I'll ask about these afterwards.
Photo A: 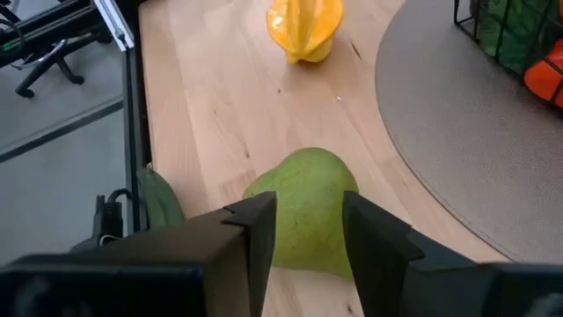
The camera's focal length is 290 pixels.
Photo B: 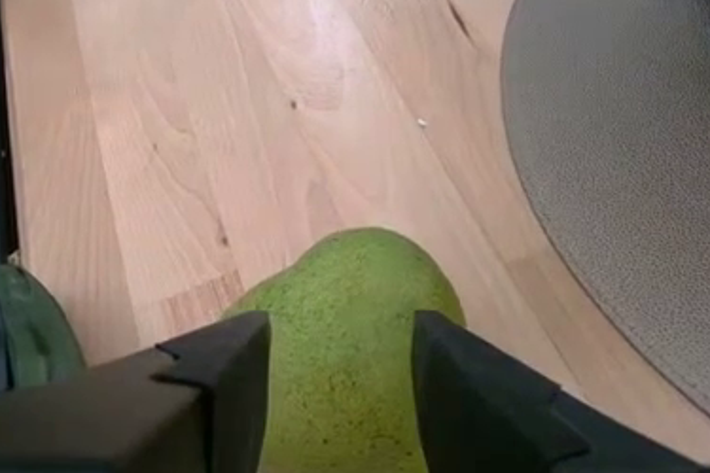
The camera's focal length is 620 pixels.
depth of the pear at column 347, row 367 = 5.9 inches
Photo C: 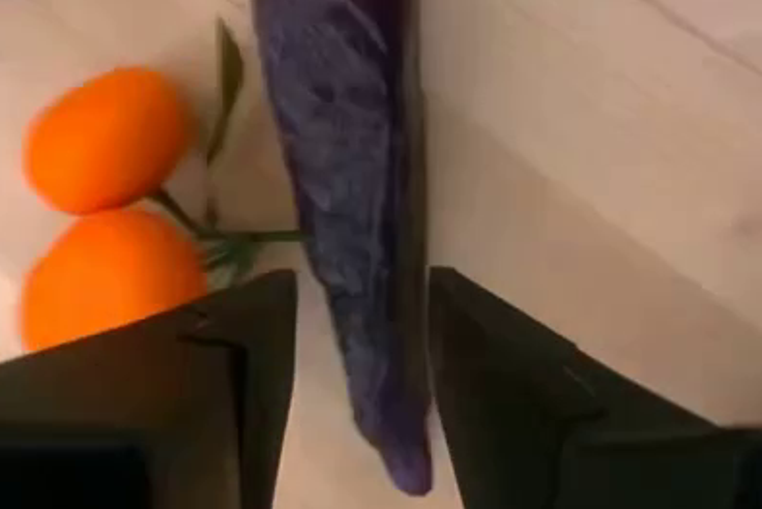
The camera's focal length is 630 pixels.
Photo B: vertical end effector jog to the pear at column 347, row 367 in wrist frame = 0.9 inches down
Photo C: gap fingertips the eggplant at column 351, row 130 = 1.4 inches
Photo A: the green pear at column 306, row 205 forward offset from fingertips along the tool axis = 1.4 inches
